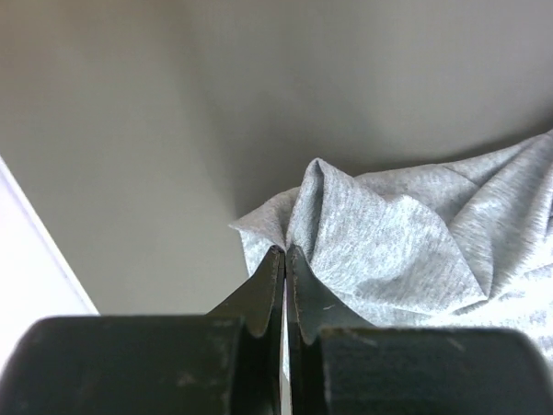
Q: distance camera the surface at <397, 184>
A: The range from the camera to the surface at <397, 184> is 19.4 cm.
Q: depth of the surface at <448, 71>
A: The surface at <448, 71> appears at a camera distance of 17.4 cm.
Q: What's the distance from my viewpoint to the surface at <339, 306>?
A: Measured from the camera, the surface at <339, 306> is 8.5 cm away.
